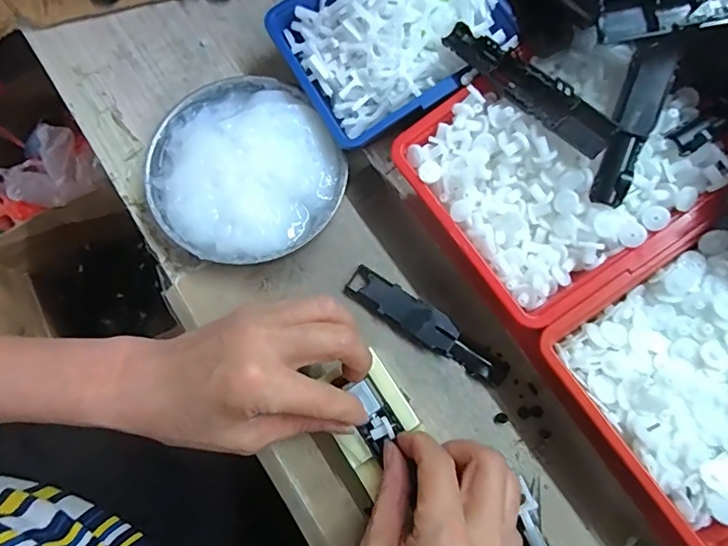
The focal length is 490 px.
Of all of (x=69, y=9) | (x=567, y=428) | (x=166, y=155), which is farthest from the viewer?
(x=69, y=9)

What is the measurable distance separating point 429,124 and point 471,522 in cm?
22.4

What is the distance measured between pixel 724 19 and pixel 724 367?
182 mm

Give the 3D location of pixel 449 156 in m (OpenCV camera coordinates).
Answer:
(0.053, -0.073, 0.307)

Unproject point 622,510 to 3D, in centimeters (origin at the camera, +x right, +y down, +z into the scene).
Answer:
(15.8, 14.6, 30.2)

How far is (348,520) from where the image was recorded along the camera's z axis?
304 mm

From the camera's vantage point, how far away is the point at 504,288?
293 mm

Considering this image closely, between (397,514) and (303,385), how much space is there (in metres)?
0.083

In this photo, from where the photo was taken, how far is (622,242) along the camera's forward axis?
282 millimetres

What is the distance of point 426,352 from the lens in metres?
0.333

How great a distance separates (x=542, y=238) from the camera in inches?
11.81

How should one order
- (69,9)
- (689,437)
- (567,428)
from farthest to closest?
(69,9) → (567,428) → (689,437)

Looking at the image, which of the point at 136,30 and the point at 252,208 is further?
the point at 136,30

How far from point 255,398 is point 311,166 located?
165mm

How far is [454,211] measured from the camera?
29.9 centimetres

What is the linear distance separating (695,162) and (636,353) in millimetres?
114

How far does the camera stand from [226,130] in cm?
33.4

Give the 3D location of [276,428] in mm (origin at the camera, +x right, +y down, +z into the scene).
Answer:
(-47, 84, 265)

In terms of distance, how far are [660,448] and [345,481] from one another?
0.603ft

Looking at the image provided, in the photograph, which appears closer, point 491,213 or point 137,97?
point 491,213

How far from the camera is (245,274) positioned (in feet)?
1.143

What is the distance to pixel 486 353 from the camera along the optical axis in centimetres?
33.1

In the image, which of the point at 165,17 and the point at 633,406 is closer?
the point at 633,406
